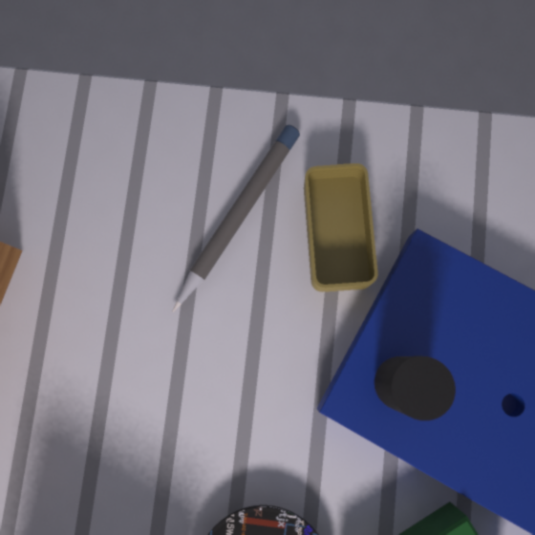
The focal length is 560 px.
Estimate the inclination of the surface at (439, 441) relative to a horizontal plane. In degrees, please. 0
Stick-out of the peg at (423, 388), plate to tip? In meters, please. 0.04
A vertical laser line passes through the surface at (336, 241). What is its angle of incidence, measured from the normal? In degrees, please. 0
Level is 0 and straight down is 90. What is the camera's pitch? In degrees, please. 81
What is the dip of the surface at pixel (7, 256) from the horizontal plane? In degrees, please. 90
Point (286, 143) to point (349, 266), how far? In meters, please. 0.08
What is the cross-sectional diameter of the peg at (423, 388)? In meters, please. 0.03
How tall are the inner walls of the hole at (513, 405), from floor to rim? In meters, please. 0.01
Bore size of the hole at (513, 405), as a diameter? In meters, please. 0.01
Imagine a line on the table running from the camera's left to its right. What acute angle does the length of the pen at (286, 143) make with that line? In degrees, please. 57
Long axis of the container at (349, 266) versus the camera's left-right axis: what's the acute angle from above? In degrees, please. 86
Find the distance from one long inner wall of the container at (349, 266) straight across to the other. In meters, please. 0.03
